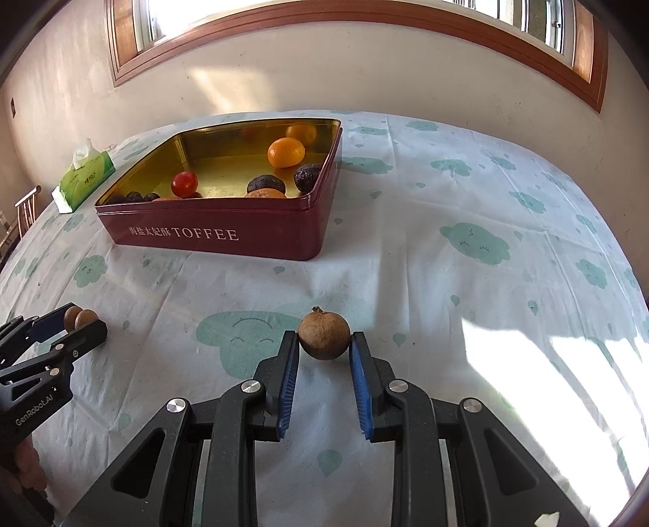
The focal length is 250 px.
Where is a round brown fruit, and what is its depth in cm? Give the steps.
Location: (323, 332)
Endpoints: (298, 326), (348, 344)
Size in the image = √((348 − 298)² + (344 − 326)²) = 53 px
Real size ≈ 2.4 cm
Distance from the camera = focal length × real size / size in the image = 250 × 2.4 / 53 = 11.3 cm
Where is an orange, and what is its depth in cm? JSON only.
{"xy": [287, 151], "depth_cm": 24.3}
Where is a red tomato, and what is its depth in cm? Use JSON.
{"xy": [185, 182], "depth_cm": 22.2}
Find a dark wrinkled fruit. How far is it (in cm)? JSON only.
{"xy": [262, 182], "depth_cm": 19.0}
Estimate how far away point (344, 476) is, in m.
0.089
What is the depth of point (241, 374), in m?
0.124
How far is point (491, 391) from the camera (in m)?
0.110
